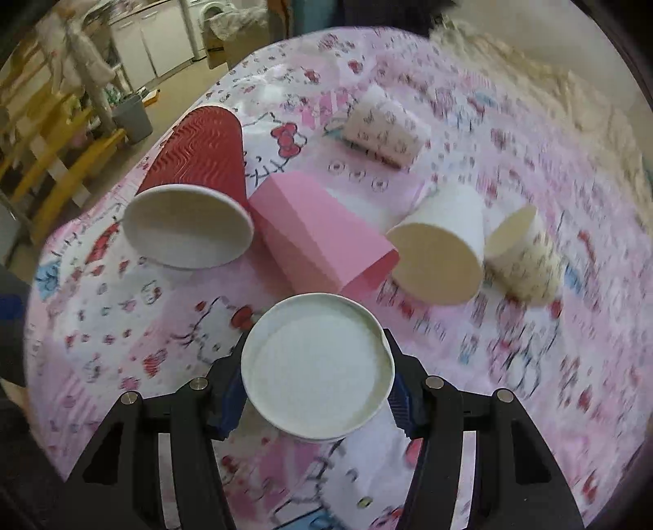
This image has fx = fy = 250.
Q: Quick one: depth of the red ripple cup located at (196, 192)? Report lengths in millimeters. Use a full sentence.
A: The red ripple cup located at (196, 192) lies at roughly 112 mm from the camera.
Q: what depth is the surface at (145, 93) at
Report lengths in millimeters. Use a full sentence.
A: The z-distance from the camera to the surface at (145, 93) is 1327 mm.
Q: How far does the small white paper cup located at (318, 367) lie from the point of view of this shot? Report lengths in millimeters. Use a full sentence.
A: The small white paper cup located at (318, 367) lies at roughly 82 mm from the camera.
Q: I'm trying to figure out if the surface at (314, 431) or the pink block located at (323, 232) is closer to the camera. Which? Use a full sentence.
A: In this photo, of the surface at (314, 431) and the pink block located at (323, 232), the one closer to the camera is the surface at (314, 431).
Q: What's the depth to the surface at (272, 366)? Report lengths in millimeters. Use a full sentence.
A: From where the picture was taken, the surface at (272, 366) is about 82 mm away.
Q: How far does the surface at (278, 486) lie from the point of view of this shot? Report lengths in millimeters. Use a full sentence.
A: From the viewpoint of this photo, the surface at (278, 486) is 112 mm away.
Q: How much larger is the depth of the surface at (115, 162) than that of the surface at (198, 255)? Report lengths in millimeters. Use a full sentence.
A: Relative to the camera, the surface at (115, 162) is deeper than the surface at (198, 255) by 820 mm.
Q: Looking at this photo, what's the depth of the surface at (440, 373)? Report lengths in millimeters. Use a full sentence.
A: The camera sees the surface at (440, 373) at a depth of 160 mm.
